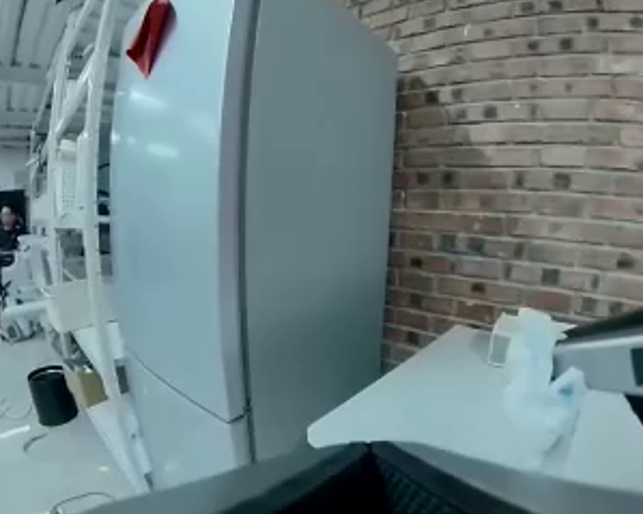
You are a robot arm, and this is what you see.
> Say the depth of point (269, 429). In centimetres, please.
Somewhere near 57.7cm.
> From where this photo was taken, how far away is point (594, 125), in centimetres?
Close to 56.9cm.
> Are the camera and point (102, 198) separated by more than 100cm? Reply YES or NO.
NO
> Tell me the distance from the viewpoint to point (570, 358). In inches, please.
The depth is 5.3in.
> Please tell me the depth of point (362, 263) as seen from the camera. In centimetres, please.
That's 78.4cm.
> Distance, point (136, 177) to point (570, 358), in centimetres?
Looks like 73.5cm.
